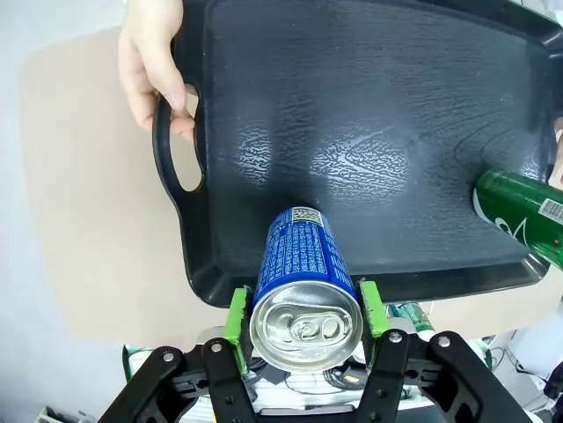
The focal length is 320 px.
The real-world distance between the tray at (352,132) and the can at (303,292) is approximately 0.219m.
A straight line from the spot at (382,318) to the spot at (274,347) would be 0.046m long.
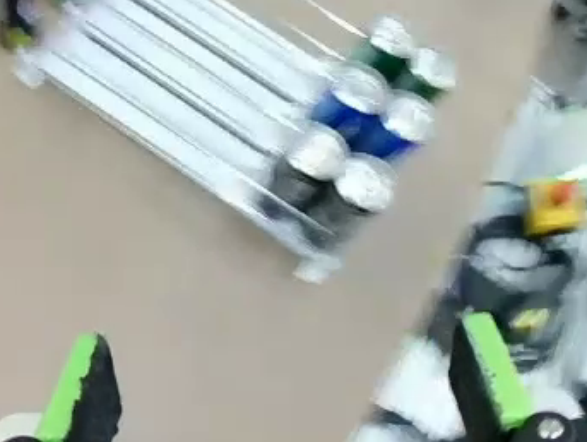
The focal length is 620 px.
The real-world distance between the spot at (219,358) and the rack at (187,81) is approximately 0.293m.
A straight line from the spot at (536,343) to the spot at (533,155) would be 0.323m long.
